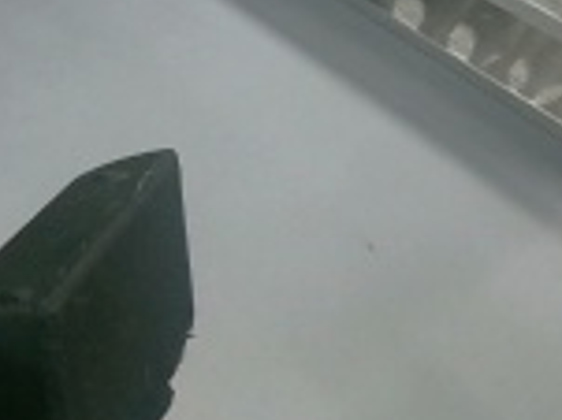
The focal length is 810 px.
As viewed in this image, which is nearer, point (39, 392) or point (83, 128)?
point (39, 392)

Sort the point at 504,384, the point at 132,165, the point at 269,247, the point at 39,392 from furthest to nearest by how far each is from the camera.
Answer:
1. the point at 269,247
2. the point at 504,384
3. the point at 132,165
4. the point at 39,392

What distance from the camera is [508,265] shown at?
0.602 ft

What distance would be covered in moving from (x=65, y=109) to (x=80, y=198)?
15.3 centimetres

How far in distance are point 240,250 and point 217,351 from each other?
0.086 feet

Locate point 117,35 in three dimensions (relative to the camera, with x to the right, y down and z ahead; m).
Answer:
(-0.048, -0.052, 0.252)

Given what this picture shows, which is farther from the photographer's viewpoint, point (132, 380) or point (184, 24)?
point (184, 24)

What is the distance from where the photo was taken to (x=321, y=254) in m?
0.195

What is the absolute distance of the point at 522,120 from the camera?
0.675 feet

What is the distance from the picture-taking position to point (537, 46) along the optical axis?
0.190 meters

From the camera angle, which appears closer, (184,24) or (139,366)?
(139,366)

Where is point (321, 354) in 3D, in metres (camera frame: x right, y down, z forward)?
(0.010, 0.032, 0.180)

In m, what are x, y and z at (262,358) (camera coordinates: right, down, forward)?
(-0.004, 0.033, 0.183)

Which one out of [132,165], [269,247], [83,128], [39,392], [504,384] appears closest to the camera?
[39,392]

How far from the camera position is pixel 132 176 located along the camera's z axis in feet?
0.311

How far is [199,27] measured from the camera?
0.811 feet

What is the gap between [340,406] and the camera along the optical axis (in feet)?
0.568

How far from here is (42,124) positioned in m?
0.236

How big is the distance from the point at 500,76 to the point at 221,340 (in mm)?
96

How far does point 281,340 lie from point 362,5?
10.2 cm

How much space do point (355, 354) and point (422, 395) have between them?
0.058 ft

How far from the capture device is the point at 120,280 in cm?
8.4

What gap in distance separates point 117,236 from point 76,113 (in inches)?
6.31
